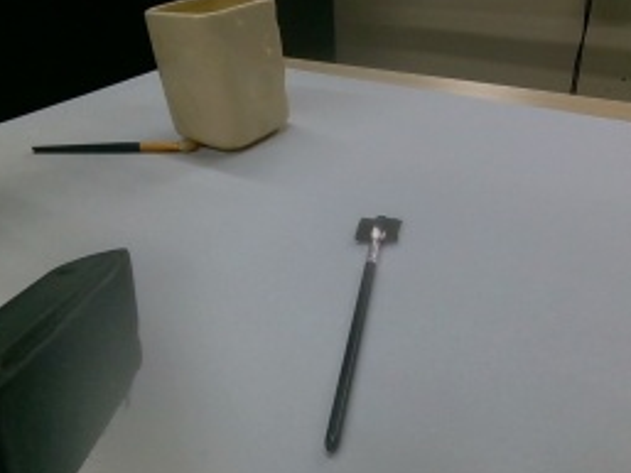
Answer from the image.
Need to know if pixel (x=607, y=466) is further from the camera than pixel (x=565, y=238).
no
Please determine how far apart pixel (x=529, y=33) and pixel (x=511, y=280) are.
1.41 m
Pixel (x=529, y=33) and pixel (x=519, y=459): which is further from the camera?
pixel (x=529, y=33)
Of the two, pixel (x=30, y=385) and pixel (x=511, y=280), which is closest to the camera?
pixel (x=30, y=385)
Compute the depth of pixel (x=403, y=263) in camera coordinates.
0.29 m
